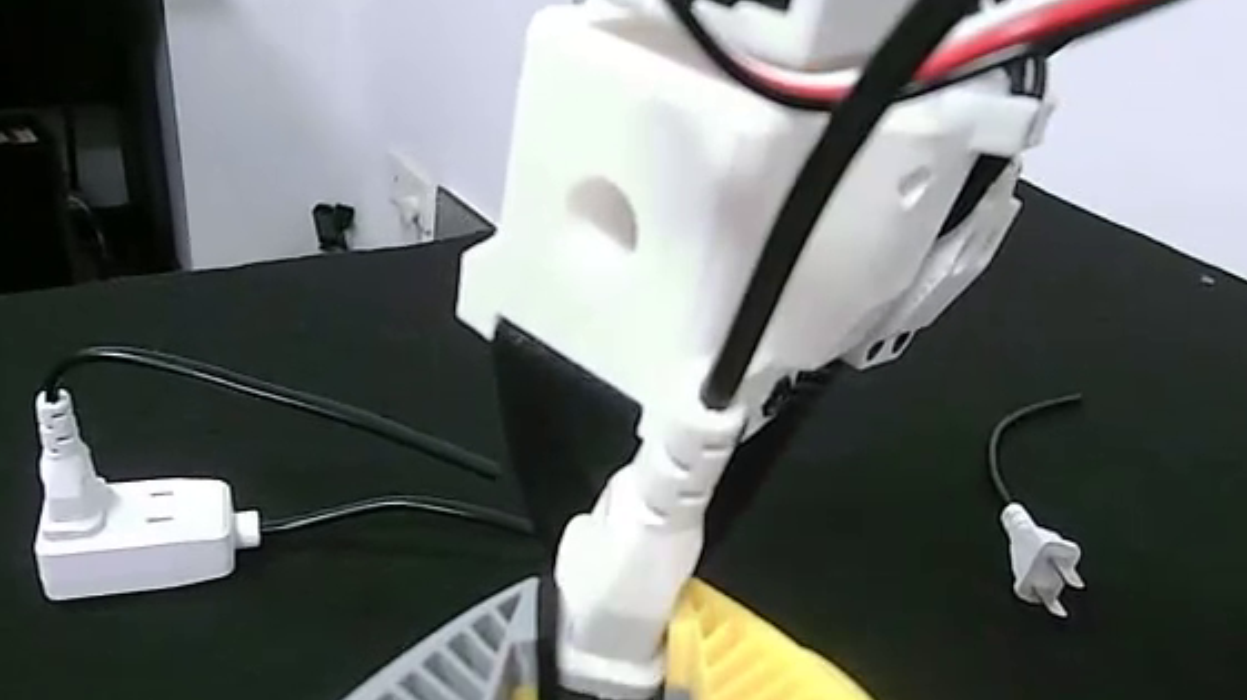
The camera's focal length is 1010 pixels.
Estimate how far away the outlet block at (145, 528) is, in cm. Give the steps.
Actual size: about 3.2 cm
Opposite edges: (140, 480), (153, 588)
Size in pixels = sqrt((153 - 140)^2 + (588 - 480)^2) = 109 px
Distance = focal length * actual size / size in pixels = 1010 * 3.2 / 109 = 29.7 cm
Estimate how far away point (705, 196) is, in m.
0.10
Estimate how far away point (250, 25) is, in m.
1.39
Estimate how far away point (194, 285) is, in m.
0.44
